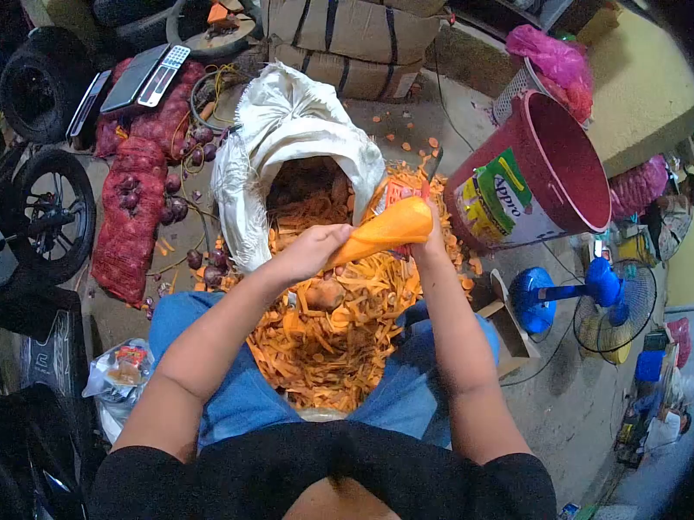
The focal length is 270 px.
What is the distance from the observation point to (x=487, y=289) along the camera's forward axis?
0.96 meters

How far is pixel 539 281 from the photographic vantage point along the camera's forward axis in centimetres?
98.8

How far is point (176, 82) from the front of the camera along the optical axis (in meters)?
0.73

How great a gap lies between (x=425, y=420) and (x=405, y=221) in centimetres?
31.1

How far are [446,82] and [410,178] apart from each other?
734 mm

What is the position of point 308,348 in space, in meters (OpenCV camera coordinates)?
(-0.093, 0.218, 0.628)

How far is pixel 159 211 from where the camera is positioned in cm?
74.3

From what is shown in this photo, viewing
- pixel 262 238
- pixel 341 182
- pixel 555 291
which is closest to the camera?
pixel 262 238

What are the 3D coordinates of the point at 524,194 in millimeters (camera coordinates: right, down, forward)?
(474, -175, 583)

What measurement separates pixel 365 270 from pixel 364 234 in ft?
1.08

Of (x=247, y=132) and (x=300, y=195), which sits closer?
(x=247, y=132)

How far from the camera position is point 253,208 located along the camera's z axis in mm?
653

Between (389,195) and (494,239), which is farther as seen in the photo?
(494,239)

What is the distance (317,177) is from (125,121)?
83.6 centimetres

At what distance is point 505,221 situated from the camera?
0.70 meters

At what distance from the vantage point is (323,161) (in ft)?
2.53

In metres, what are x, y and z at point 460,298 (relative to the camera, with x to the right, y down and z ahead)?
(0.155, 0.052, 0.337)

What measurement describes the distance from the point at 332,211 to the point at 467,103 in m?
1.08

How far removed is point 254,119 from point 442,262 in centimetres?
54.3

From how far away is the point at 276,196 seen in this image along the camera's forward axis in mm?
775

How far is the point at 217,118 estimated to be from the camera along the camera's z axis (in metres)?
0.89

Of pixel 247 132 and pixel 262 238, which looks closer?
pixel 247 132

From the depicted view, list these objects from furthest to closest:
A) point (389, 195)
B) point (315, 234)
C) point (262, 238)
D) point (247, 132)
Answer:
point (262, 238)
point (247, 132)
point (389, 195)
point (315, 234)
